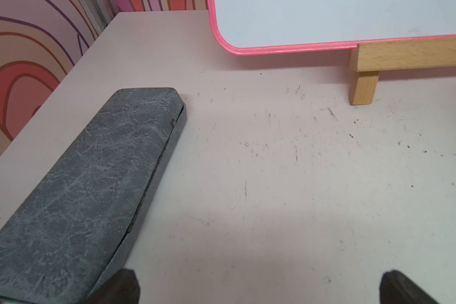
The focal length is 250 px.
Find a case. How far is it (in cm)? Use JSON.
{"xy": [77, 194], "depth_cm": 16.2}
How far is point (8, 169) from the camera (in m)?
0.219
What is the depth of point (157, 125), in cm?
19.6
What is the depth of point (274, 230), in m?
0.173
